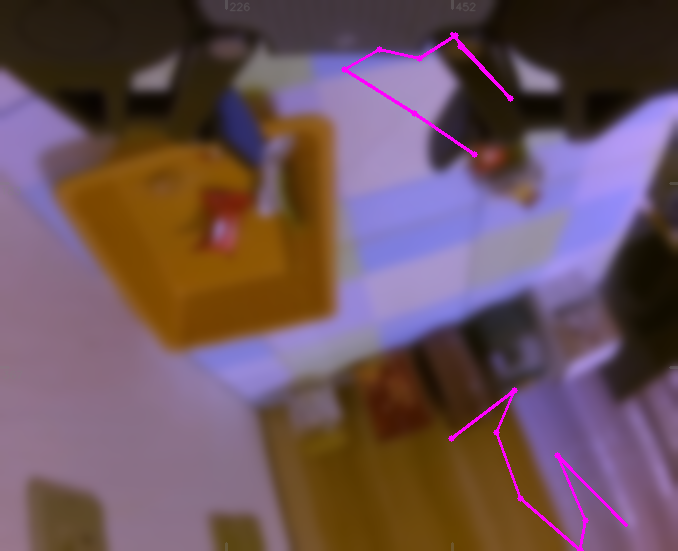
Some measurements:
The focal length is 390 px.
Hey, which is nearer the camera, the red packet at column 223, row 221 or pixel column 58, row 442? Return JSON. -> {"answer": "pixel column 58, row 442"}
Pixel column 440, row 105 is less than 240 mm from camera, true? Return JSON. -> {"answer": false}
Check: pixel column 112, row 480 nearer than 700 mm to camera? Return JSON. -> {"answer": true}
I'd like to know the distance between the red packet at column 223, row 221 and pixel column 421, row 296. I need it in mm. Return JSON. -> {"answer_mm": 382}
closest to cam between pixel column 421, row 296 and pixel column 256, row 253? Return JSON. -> {"answer": "pixel column 256, row 253"}
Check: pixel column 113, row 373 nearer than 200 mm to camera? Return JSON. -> {"answer": false}
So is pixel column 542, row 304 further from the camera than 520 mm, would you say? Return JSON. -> {"answer": true}
